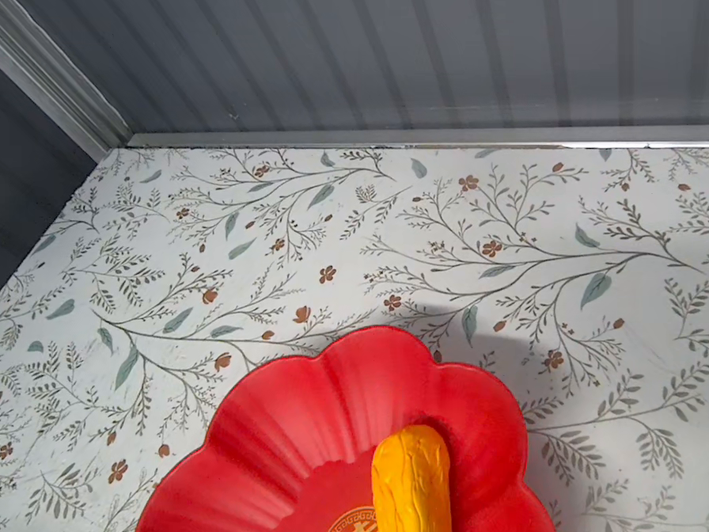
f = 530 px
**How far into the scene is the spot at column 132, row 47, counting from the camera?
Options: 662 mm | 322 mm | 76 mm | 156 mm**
662 mm

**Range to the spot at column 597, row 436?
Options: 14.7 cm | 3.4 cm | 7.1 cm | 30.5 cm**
30.5 cm

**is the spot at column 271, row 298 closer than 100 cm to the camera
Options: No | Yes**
Yes

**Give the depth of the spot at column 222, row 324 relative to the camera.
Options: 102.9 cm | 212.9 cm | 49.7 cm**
49.7 cm

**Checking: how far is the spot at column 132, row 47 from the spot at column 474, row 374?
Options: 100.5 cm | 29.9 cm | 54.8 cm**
54.8 cm

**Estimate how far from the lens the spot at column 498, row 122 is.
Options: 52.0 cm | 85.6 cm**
52.0 cm

